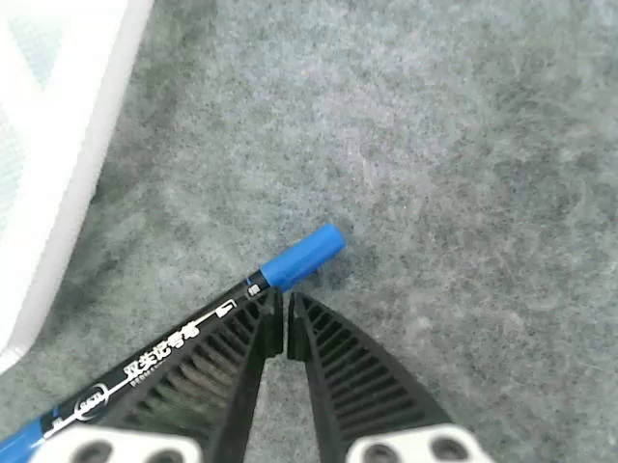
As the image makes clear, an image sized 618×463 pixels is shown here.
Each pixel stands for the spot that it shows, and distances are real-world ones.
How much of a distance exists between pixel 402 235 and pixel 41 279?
10.7 centimetres

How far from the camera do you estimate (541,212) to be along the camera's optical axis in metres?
0.138

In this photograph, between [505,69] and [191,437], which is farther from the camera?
[505,69]

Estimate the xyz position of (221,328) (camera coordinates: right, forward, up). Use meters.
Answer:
(-0.023, 0.106, -0.024)

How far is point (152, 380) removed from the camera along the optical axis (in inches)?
3.48

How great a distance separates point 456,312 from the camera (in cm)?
13.6

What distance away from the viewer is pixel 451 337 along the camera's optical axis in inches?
5.33

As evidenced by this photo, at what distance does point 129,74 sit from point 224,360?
9.3 cm

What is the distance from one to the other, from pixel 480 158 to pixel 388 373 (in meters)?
0.080

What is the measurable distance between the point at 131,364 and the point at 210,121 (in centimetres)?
7.8

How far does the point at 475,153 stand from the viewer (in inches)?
5.54

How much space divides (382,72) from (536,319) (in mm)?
93

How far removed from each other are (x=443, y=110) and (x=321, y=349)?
0.288ft

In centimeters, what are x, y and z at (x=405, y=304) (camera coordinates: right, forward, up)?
(2.7, 13.7, -2.3)

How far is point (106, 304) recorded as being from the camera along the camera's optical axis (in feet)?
0.452

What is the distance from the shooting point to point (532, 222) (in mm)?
138

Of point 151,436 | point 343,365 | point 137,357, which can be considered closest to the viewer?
point 151,436

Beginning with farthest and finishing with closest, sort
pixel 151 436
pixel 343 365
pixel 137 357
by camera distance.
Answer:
pixel 137 357 → pixel 343 365 → pixel 151 436

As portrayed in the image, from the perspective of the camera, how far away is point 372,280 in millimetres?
137

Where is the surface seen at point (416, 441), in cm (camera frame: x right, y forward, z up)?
(1.7, 7.4, -3.6)

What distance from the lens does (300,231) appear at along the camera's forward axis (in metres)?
0.139

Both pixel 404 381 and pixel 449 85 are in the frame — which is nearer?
pixel 404 381
